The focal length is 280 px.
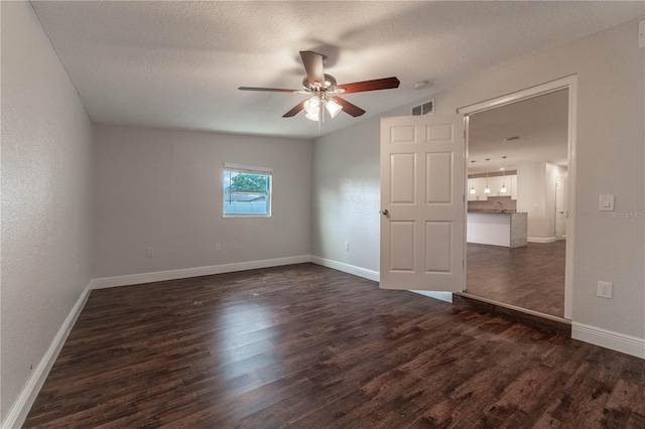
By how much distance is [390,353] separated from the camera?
7.02 feet

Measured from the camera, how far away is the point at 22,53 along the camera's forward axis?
1639mm

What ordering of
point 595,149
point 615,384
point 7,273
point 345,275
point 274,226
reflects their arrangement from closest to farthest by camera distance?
1. point 7,273
2. point 615,384
3. point 595,149
4. point 345,275
5. point 274,226

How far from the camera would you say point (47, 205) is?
2.06 meters

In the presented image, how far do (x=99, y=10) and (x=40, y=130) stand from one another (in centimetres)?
90

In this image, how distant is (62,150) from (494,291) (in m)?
4.69

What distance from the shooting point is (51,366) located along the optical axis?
1.98 m

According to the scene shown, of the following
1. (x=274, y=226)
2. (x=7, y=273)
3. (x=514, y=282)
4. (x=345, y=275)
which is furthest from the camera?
(x=274, y=226)

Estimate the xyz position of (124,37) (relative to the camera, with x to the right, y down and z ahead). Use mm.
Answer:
(-1531, -1368, 2148)

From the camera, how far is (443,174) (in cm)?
316

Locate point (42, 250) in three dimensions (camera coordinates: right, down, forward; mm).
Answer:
(-1928, 247, 1915)

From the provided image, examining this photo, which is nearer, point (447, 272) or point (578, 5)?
point (578, 5)

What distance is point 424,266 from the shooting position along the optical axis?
327 centimetres

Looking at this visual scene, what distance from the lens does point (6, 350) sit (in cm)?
139

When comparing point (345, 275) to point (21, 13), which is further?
point (345, 275)

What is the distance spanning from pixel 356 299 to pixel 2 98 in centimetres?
330

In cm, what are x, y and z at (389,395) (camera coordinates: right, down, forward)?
(40, 109, 167)

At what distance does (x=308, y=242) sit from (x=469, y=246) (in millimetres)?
4667

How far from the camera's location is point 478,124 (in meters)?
4.67

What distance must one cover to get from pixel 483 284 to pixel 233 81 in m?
3.91

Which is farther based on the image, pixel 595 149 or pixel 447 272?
pixel 447 272

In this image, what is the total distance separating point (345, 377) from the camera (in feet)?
6.08

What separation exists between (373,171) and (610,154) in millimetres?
2551
